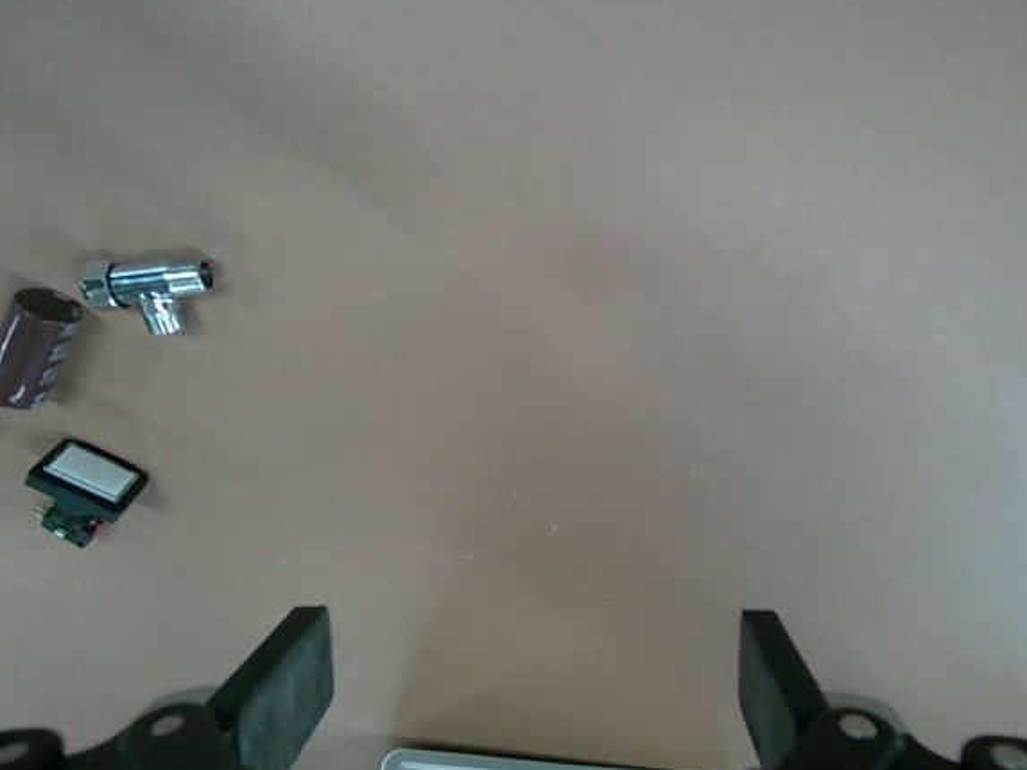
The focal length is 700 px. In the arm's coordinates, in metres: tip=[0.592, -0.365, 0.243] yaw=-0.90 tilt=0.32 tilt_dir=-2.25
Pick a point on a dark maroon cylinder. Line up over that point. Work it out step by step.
Dark maroon cylinder: pixel (36, 344)
Spot straight below the gripper: (525, 323)
Offset right in the picture ≈ -0.252 m
Offset up in the picture ≈ 0.007 m (measured in the arm's xy plane; from this camera angle, the point appears below the landing spot)
Picture right, in the arm's axes = (cos(yaw), sin(yaw)) = (cos(-0.90), sin(-0.90)) = (0.622, -0.783)
Picture up, in the arm's axes = (-sin(yaw), cos(yaw)) = (0.783, 0.622)
Move = offset right × picture right + offset up × picture up = -0.252 × (0.622, -0.783) + 0.007 × (0.783, 0.622) = (-0.151, 0.202) m
Goal = tip + move = (0.592, -0.365) + (-0.151, 0.202) = (0.441, -0.163) m
Length of the move = √((-0.151)² + 0.202²) = 0.252 m
Lined up to begin with (within 0.02 m)? 0.252 ≥ 0.02, so no
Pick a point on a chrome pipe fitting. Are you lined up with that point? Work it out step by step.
Chrome pipe fitting: pixel (153, 289)
Spot straight below the gripper: (525, 323)
Offset right in the picture ≈ -0.190 m
Offset up in the picture ≈ 0.033 m
Picture right, in the arm's axes = (cos(yaw), sin(yaw)) = (cos(-0.90), sin(-0.90)) = (0.622, -0.783)
Picture up, in the arm's axes = (-sin(yaw), cos(yaw)) = (0.783, 0.622)
Move = offset right × picture right + offset up × picture up = -0.190 × (0.622, -0.783) + 0.033 × (0.783, 0.622) = (-0.092, 0.169) m
Goal = tip + move = (0.592, -0.365) + (-0.092, 0.169) = (0.500, -0.196) m
Length of the move = √((-0.092)² + 0.169²) = 0.192 m
Lined up (within 0.02 m)? 0.192 ≥ 0.02, so no
